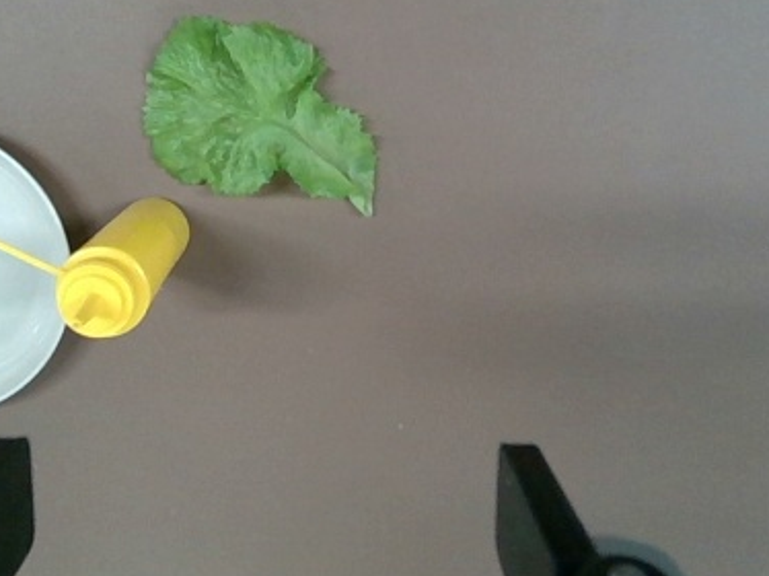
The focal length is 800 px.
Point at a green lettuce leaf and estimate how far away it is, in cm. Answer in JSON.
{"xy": [239, 116], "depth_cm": 51.9}
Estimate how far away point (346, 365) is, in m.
0.551
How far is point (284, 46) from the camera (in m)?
0.509
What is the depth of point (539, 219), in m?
0.532
